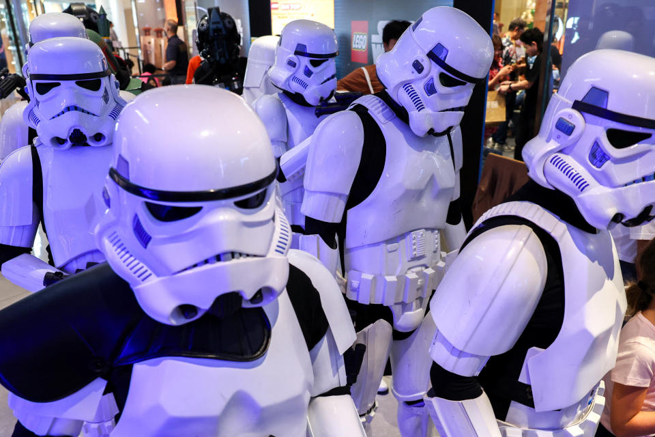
[request] Relative to the camera, is the helmet eye lens at pixel (171, 212) farther off than the black helmet at pixel (218, 37)?
A: Yes B: No
[reply] B: No
[request] Let me know the depth of the stormtrooper at pixel (298, 97).
A: 8.9 feet B: 2.4 feet C: 4.6 feet
[reply] A: 8.9 feet
[request] What depth would a depth sensor at the camera report for the stormtrooper helmet at pixel (196, 205)?
A: 3.8 feet B: 6.7 feet C: 2.2 feet
[reply] A: 3.8 feet
[request] camera to the chest armor plate at pixel (580, 311) distance pls
A: 4.7 feet B: 2.9 feet
[reply] A: 4.7 feet
[request] Measure the chest armor plate at pixel (580, 311) to the helmet eye lens at pixel (171, 212), straight line.
A: 18.7 feet B: 2.4 feet C: 9.4 feet D: 4.7 feet
[reply] B: 2.4 feet
[request] At what distance from the camera does the point at (323, 49) appear?
A: 18.3 feet B: 37.6 feet C: 8.9 feet
[reply] C: 8.9 feet
[request] At what distance from the camera does the point at (424, 200) appear?
A: 43.0 feet B: 6.4 feet C: 22.8 feet D: 12.1 feet
[reply] B: 6.4 feet
